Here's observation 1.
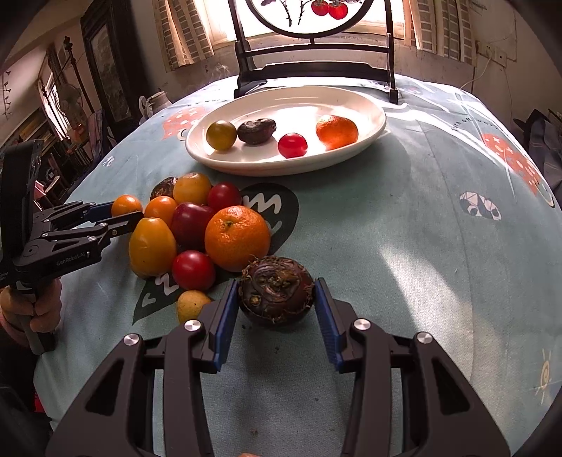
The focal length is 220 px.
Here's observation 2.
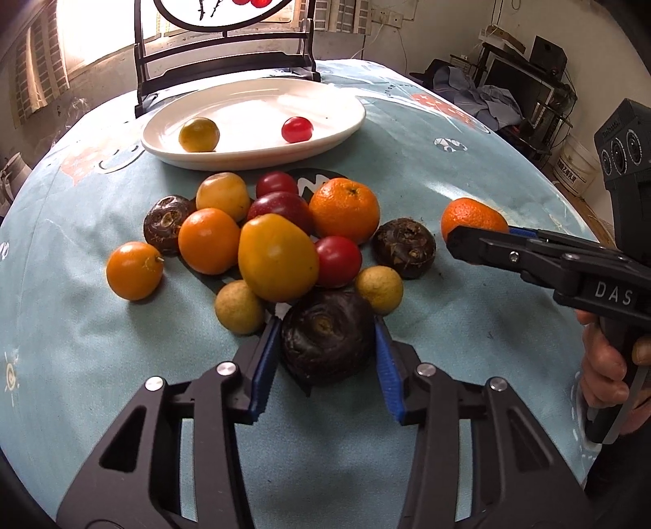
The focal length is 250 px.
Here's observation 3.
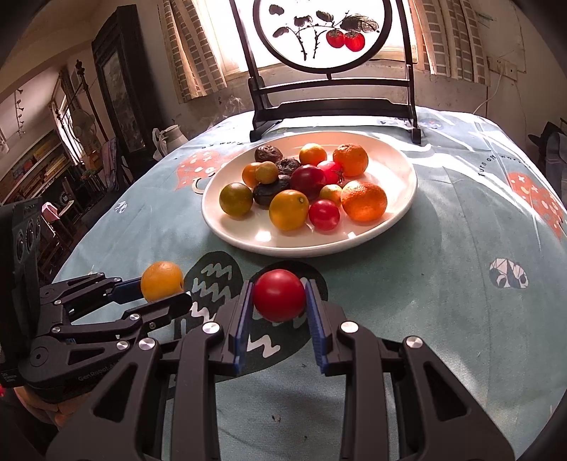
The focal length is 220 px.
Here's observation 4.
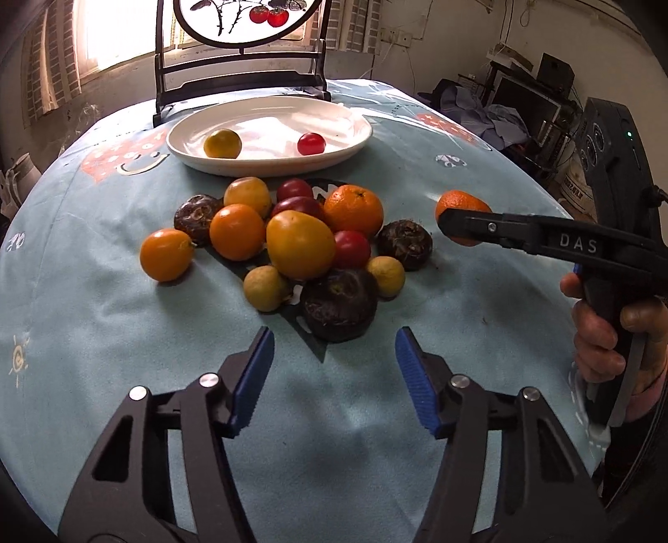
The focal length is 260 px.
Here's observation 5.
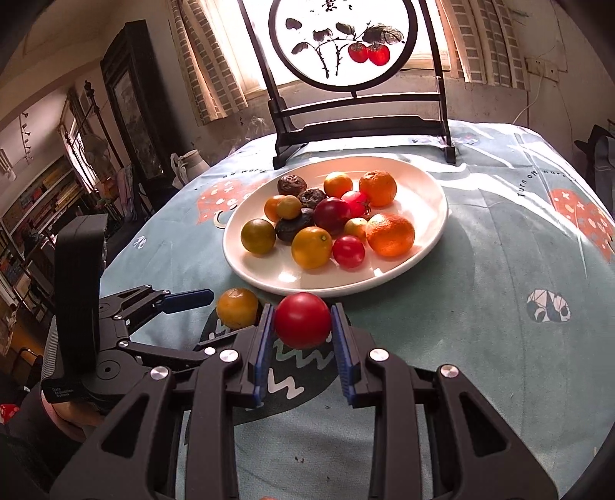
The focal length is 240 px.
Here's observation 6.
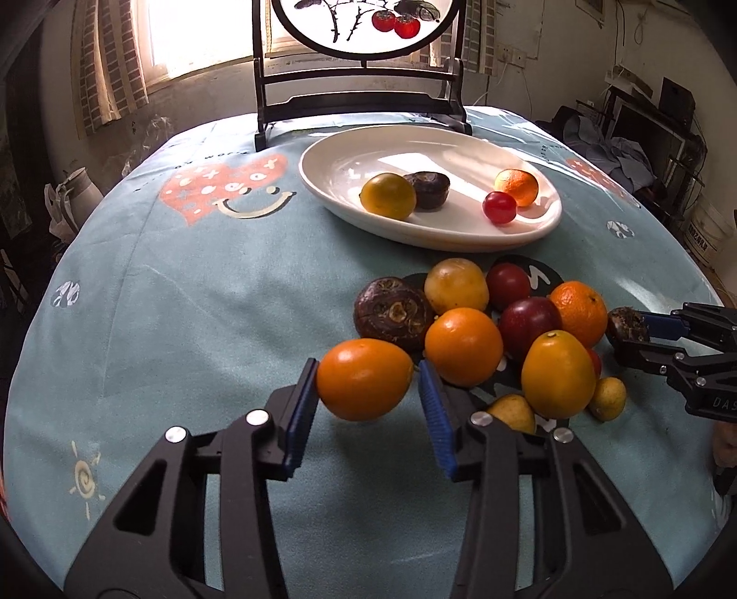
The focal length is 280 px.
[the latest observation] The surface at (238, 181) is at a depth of 27 cm.
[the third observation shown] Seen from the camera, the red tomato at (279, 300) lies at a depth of 11 cm.
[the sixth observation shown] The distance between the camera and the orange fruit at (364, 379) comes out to 10 cm.
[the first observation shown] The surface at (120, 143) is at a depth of 38 cm.
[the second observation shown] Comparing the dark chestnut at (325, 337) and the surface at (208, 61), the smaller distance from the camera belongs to the dark chestnut at (325, 337).
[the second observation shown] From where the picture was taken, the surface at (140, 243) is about 11 cm away.
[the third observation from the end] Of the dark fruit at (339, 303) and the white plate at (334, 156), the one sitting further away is the white plate.
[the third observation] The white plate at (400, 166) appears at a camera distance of 23 cm.
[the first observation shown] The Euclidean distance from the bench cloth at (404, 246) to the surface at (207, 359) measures 14 cm.
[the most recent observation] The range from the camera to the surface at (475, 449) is 6 cm.
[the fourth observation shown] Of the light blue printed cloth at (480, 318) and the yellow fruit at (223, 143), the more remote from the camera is the yellow fruit.
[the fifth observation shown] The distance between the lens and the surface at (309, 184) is 35 cm.
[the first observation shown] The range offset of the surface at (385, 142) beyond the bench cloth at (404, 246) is 9 cm.
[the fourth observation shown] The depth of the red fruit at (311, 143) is 24 cm.
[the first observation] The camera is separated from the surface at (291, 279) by 11 cm.
